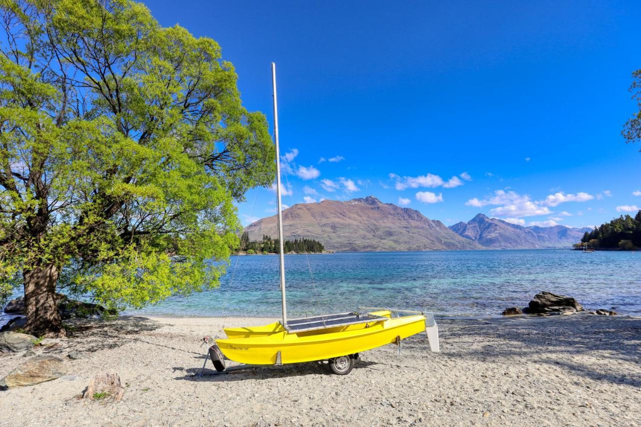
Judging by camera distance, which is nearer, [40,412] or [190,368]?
[40,412]

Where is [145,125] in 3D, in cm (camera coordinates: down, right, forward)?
(-405, -801, 1349)

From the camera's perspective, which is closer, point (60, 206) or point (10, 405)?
point (10, 405)

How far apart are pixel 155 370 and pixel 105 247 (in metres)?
5.10

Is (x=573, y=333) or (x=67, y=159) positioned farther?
(x=573, y=333)

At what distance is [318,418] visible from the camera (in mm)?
6699

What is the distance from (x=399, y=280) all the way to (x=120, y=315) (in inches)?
1619

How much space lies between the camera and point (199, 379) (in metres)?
9.33

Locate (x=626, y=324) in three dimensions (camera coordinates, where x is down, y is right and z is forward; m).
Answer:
(5.80, 15.95, 15.34)

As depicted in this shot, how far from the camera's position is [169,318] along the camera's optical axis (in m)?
22.2

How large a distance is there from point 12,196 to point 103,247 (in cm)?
317

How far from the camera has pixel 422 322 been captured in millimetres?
10438

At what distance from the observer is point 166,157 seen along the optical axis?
12.3m

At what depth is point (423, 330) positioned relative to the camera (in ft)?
34.1

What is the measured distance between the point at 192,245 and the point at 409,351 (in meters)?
10.5

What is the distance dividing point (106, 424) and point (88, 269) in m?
8.89

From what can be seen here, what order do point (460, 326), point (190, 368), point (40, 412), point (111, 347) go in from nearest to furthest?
point (40, 412) < point (190, 368) < point (111, 347) < point (460, 326)

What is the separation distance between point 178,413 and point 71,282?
1086 centimetres

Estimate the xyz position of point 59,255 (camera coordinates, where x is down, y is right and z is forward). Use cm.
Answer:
(160, -1005, 1134)

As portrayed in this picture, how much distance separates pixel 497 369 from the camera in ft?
31.5

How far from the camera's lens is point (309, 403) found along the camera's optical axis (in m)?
7.45

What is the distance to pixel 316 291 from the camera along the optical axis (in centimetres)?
3797

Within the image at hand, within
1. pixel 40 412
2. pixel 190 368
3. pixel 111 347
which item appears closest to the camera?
pixel 40 412
